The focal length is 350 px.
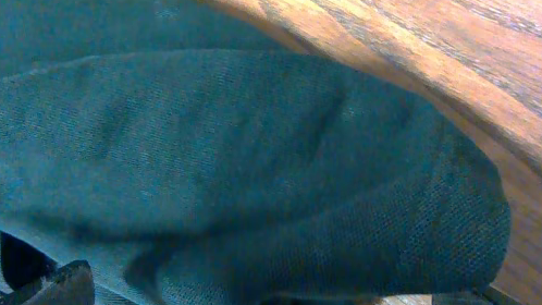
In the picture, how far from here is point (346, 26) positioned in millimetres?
152

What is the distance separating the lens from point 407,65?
5.48 inches

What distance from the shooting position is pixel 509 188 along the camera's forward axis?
120 millimetres

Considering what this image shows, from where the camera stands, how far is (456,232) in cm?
9.2

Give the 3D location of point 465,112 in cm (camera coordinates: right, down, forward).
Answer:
(7.0, -1.4, 12.9)

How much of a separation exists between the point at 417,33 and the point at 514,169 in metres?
0.061

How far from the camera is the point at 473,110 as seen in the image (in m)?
0.128

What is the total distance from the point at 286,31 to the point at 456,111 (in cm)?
8.0

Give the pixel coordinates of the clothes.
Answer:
(201, 154)

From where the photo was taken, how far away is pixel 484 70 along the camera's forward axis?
128mm

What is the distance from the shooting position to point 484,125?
0.126 metres

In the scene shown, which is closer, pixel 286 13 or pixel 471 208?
pixel 471 208

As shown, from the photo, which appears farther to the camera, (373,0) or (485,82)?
(373,0)

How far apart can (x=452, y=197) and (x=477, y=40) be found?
2.70 inches

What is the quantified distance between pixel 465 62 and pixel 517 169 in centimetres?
4.2

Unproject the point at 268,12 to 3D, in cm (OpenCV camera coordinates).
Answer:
(-0.1, -6.6, 16.9)

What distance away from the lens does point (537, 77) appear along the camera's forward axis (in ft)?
0.399

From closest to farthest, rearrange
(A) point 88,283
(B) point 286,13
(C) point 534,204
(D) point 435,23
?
1. (A) point 88,283
2. (C) point 534,204
3. (D) point 435,23
4. (B) point 286,13
